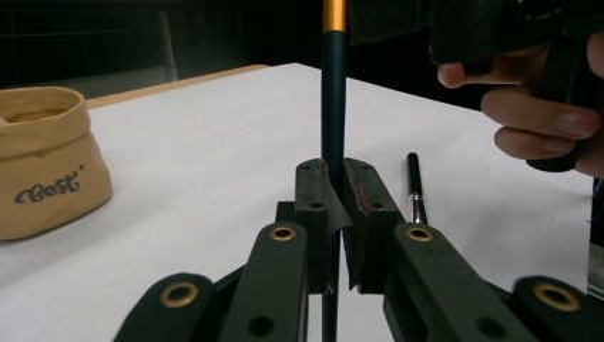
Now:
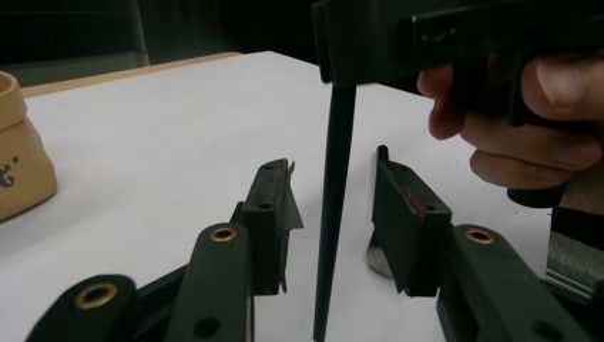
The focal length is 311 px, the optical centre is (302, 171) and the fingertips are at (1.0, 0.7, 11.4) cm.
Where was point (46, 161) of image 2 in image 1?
[104, 169]
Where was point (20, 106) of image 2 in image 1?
[86, 119]
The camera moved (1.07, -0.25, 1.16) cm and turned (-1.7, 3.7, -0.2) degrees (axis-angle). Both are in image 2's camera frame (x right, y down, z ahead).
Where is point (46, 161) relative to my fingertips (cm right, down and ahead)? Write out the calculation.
In image 1: (104, 169)
Lens distortion: small
With the camera's turn undone = (104, 169) rotated by (1.7, -3.7, 0.2) degrees = (74, 159)
Shift in x = 74 - 46 = 28 px
Pixels from centre = 74 - 302 = -228 px
Depth = (focal length * move right - pixels from centre * move ahead) / shift = (311 * 1.07 - (-228) * 1.16) / 28 = (332.77 - (-264.48)) / 28 = 597.25 / 28 = 21.3 cm
Right of the camera ~ -17.8 cm
Down from the camera ~ -0.7 cm
Offset = (right, down, depth) - fingertips = (-17.8, -0.7, 21.3) - (1.0, 0.7, 11.4) = (-18.8, -1.4, 9.9) cm
Would the fingertips close on that exact spot? no
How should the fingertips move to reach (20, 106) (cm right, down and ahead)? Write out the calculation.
In image 1: (86, 119)
Lens distortion: small
With the camera's turn undone = (86, 119) rotated by (1.7, -3.7, 0.2) degrees = (54, 106)
Shift in x = 54 - 20 = 34 px
Pixels from centre = 54 - 302 = -248 px
Depth = (focal length * move right - pixels from centre * move ahead) / shift = (311 * 1.07 - (-248) * 1.16) / 34 = (332.77 - (-287.68)) / 34 = 620.45 / 34 = 18.2 cm
Right of the camera ~ -16.7 cm
Down from the camera ~ -3.9 cm
Offset = (right, down, depth) - fingertips = (-16.7, -3.9, 18.2) - (1.0, 0.7, 11.4) = (-17.7, -4.6, 6.8) cm
Would the fingertips close on that exact spot? no
